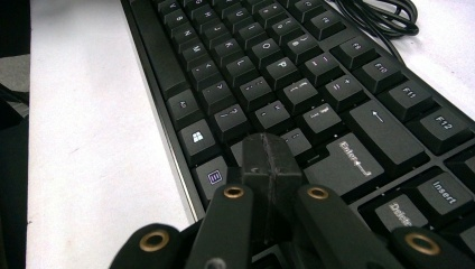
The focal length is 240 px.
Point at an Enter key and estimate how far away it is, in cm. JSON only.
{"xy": [350, 163], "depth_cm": 10.3}
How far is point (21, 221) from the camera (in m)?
0.169
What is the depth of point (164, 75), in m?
0.152
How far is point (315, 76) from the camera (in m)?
0.128
